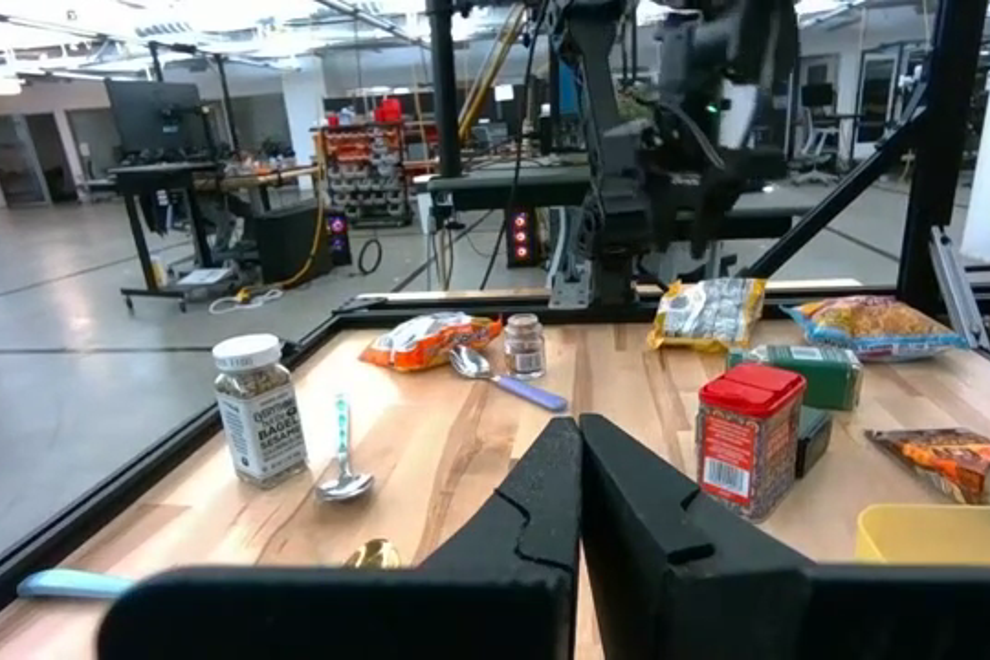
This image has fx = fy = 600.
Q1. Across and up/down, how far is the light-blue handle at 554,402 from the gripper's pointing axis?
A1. Right 1.9cm; down 18.8cm

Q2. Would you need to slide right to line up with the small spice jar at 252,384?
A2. No

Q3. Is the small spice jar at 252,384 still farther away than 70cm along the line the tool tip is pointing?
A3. No

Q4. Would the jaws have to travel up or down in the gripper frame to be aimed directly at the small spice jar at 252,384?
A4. Down

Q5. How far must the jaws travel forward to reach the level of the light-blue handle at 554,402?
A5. 39.5cm

